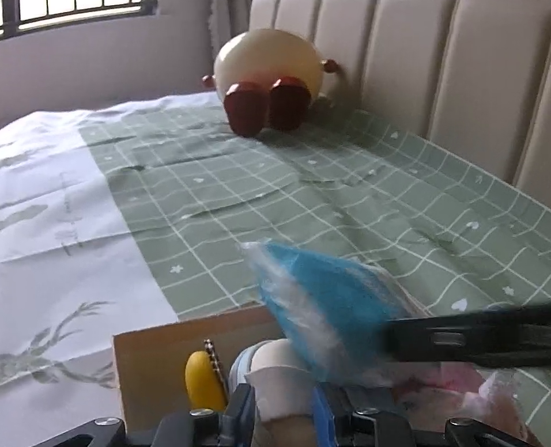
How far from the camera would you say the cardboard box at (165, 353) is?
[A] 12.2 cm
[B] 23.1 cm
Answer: [B]
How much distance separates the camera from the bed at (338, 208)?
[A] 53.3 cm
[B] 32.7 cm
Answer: [A]
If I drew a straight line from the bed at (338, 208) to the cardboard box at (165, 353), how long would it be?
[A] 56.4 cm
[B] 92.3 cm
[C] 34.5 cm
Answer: [C]
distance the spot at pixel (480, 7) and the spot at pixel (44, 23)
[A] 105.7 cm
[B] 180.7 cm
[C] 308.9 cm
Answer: [B]
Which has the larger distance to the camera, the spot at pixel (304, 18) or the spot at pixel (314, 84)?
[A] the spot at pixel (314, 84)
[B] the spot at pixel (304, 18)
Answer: [B]
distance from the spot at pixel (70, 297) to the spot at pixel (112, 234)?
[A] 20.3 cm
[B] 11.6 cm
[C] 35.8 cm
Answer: [B]
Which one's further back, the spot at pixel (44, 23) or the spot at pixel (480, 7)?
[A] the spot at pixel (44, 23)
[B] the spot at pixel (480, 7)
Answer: [A]
